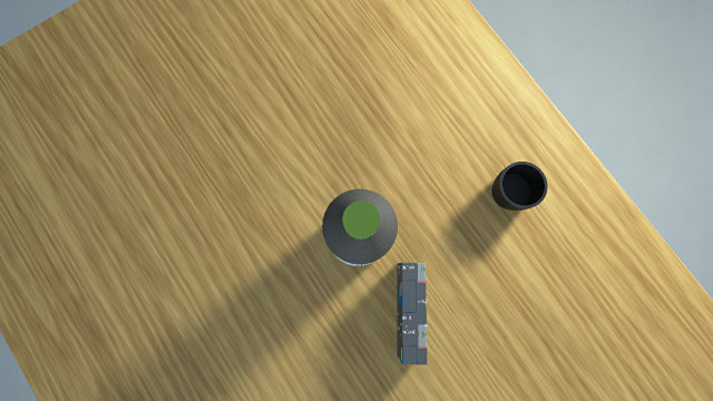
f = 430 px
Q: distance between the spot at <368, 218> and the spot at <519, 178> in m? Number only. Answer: 0.254
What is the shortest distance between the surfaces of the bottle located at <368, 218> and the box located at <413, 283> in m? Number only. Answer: 0.021
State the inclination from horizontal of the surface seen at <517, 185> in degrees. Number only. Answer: 0
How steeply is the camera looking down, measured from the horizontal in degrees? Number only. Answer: 80
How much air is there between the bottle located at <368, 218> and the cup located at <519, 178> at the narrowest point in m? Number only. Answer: 0.130
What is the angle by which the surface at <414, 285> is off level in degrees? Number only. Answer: 0
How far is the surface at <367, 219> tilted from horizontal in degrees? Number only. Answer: 0
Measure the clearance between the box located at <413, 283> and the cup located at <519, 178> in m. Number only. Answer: 0.115
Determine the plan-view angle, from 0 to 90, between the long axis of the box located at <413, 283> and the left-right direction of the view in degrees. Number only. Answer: 89
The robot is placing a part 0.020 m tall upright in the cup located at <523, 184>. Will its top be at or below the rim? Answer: yes
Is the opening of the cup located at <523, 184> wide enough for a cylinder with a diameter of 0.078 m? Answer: no
